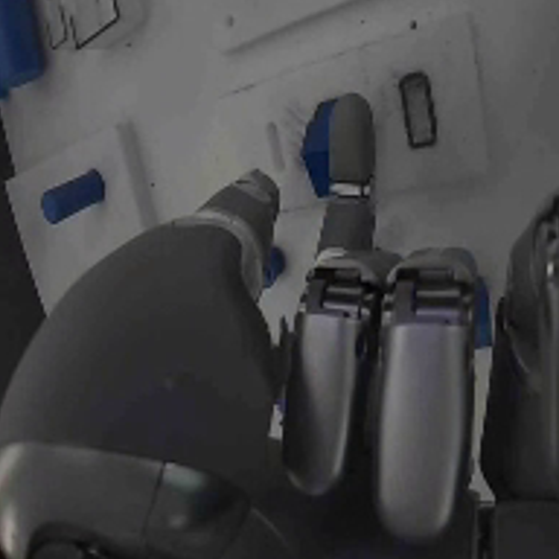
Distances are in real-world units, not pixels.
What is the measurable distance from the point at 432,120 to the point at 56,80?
233mm

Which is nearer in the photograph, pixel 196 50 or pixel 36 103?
pixel 196 50

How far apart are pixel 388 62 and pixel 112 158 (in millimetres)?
157

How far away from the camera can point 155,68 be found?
7.62 inches

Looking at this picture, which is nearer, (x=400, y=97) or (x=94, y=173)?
(x=400, y=97)

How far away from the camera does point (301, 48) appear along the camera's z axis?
161 millimetres

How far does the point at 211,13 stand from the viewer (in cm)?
16.3

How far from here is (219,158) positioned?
0.198m

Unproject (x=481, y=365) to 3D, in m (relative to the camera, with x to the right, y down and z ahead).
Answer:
(0.097, 0.035, 0.177)

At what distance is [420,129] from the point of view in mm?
147

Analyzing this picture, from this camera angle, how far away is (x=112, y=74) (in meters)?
0.206

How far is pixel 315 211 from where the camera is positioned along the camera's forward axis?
0.617 feet

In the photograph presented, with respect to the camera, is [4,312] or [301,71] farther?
[4,312]

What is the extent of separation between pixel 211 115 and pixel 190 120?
1.3 centimetres

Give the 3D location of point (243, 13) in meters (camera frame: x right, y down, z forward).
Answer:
(-0.016, -0.093, 0.157)

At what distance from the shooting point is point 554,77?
12.4cm

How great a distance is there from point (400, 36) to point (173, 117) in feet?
0.403
